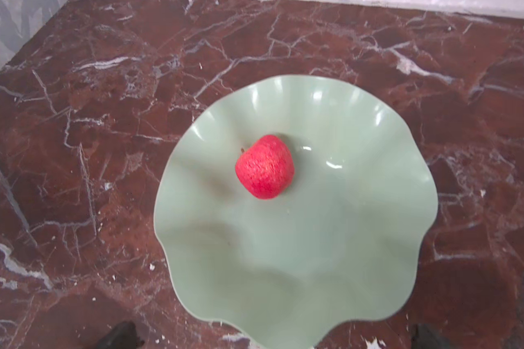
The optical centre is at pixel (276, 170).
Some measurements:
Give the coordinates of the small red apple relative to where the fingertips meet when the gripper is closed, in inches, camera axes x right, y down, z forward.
(-0.1, -2.4, 6.3)
